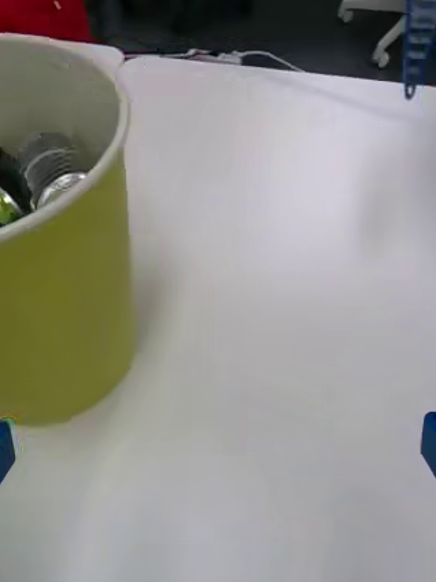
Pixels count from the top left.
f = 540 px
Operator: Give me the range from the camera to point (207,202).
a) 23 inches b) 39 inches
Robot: a
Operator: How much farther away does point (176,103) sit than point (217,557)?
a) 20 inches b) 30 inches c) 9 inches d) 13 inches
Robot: d
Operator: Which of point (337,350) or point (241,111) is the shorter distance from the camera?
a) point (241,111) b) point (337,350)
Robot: b
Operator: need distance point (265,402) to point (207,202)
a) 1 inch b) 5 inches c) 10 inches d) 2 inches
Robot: c
